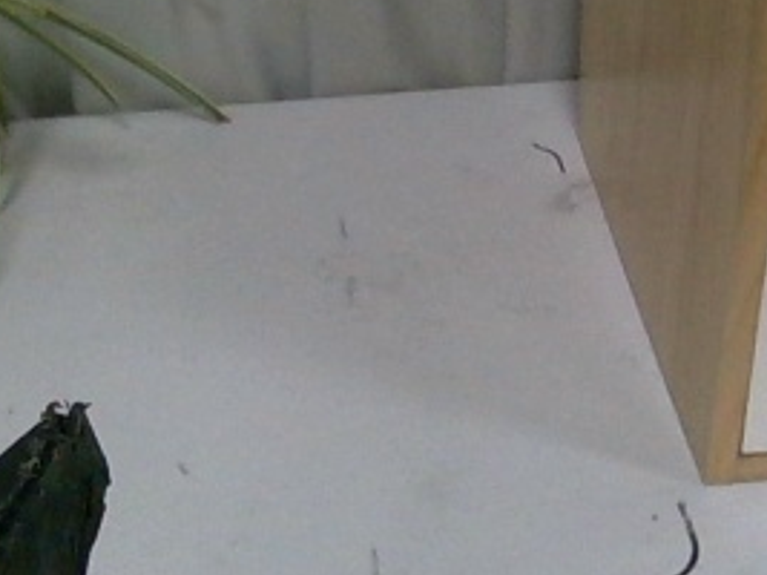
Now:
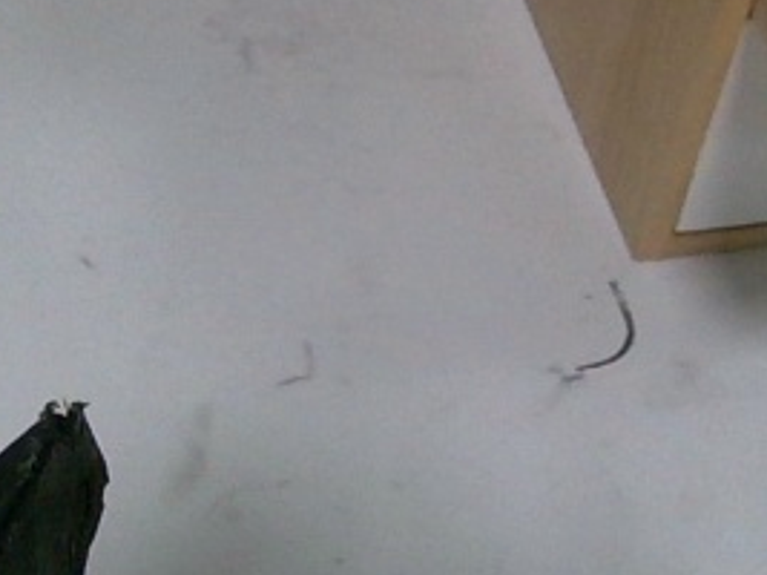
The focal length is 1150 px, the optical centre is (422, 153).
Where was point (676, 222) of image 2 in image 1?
[741, 442]
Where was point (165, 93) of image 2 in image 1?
[274, 324]
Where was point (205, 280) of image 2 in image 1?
[288, 489]
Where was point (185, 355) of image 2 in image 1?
[260, 556]
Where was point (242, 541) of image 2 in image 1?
out of view
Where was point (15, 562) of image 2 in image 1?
on the gripper
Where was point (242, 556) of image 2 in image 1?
out of view
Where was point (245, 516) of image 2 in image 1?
out of view
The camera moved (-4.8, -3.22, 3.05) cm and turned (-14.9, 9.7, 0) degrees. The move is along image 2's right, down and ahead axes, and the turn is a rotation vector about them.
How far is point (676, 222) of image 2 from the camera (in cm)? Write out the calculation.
Match in image 1: (741, 442)
Lens distortion: small
Corrected for the turn = (741, 442) rotated by (14.9, -9.7, 0) degrees = (532, 132)
Disparity in x = 532 - 676 = -144 px
Pixels from centre = 532 - 422 = 110 px
Depth = (focal length * move right - pixels from centre * move ahead) / disparity = (1150 * (-4.8) - 110 * 3.05) / (-144) = (-5520 - 335.5) / (-144) = -5855.5 / (-144) = 40.7 cm
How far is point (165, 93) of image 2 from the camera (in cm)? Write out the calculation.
Match in image 1: (274, 324)
Lens distortion: small
Corrected for the turn = (274, 324) rotated by (14.9, -9.7, 0) degrees = (70, 23)
Disparity in x = 70 - 165 = -95 px
Pixels from centre = 70 - 422 = -352 px
Depth = (focal length * move right - pixels from centre * move ahead) / disparity = (1150 * (-4.8) - (-352) * 3.05) / (-95) = (-5520 - (-1073.6)) / (-95) = -4446.4 / (-95) = 46.8 cm
